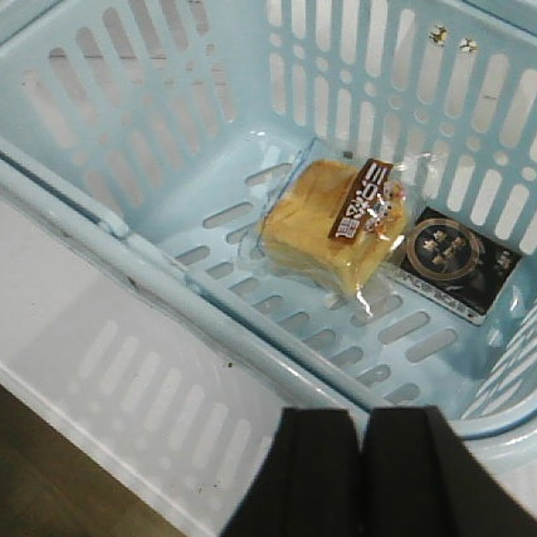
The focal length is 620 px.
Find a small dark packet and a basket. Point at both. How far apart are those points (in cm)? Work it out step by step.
Small dark packet: at (444, 260), depth ≈ 40.8 cm
Basket: at (136, 122), depth ≈ 38.7 cm
Difference across the image ≈ 21.3 cm
Depth difference = 40.8 - 38.7 = 2.1 cm
Total distance = √(difference across the image² + depth difference²) = √(21.3² + 2.1²) = 21.4 cm
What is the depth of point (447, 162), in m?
0.400
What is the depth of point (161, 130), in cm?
40.9
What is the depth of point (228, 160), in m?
0.471
